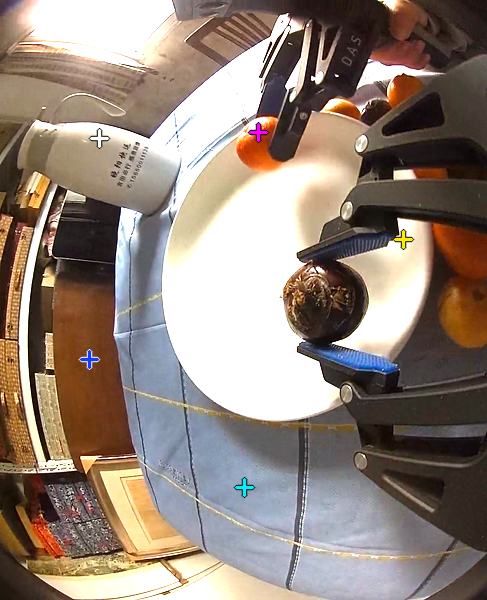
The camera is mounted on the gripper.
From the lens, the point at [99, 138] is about 24 centimeters away.
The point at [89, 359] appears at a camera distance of 80 centimeters.
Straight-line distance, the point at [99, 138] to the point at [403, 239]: 41 centimeters.
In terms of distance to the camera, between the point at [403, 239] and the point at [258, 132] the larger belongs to the point at [258, 132].
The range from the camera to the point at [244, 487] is 19 centimeters.
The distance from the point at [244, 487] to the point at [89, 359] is 91 centimeters.
